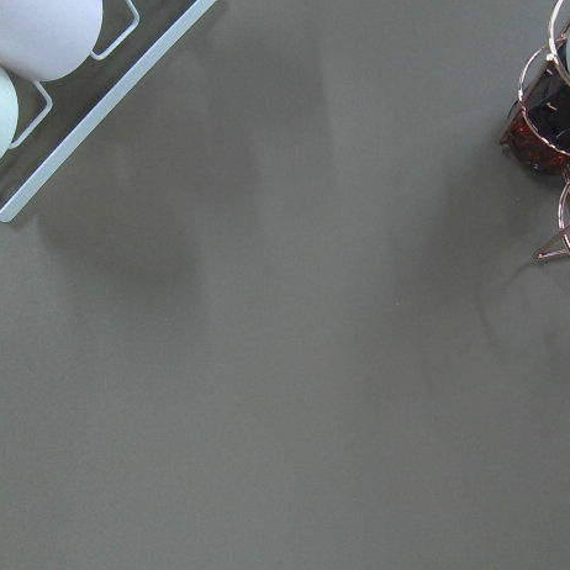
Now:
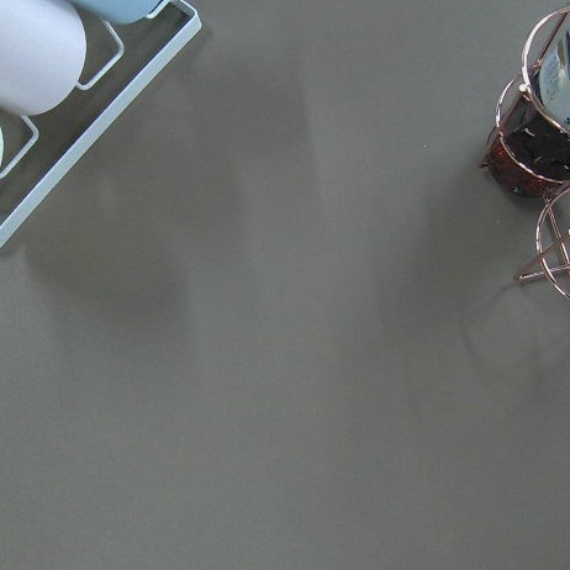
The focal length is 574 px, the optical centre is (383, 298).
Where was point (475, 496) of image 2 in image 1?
[491, 476]
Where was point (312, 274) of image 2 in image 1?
[328, 250]
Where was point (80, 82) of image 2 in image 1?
[95, 51]
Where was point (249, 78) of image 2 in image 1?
[266, 50]
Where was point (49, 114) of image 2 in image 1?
[63, 81]
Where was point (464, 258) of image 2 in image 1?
[482, 236]
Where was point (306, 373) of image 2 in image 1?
[321, 349]
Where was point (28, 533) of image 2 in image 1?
[40, 506]
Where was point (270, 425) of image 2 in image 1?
[285, 401]
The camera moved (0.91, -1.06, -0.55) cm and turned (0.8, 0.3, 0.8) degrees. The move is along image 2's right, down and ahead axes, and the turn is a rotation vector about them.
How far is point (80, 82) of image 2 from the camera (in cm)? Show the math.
Match in image 1: (95, 51)
Lens distortion: small
Without the rotation = (95, 51) rotated by (-0.8, -0.3, -0.8) degrees = (90, 64)
Disparity in y = 64 - 82 = -18 px
Pixels from centre = 64 - 298 = -234 px
Depth = (focal length · move down - pixels from centre · move ahead) / disparity = (574 · (-1.06) - (-234) · (-0.55)) / (-18) = (-608.44 - 128.7) / (-18) = -737.14 / (-18) = 41.0 cm
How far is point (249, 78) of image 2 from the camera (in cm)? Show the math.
Match in image 1: (266, 50)
Lens distortion: small
Without the rotation = (266, 50) rotated by (-0.8, -0.3, -0.8) degrees = (260, 61)
Disparity in y = 61 - 78 = -17 px
Pixels from centre = 61 - 298 = -237 px
Depth = (focal length · move down - pixels from centre · move ahead) / disparity = (574 · (-1.06) - (-237) · (-0.55)) / (-17) = (-608.44 - 130.35) / (-17) = -738.79 / (-17) = 43.5 cm
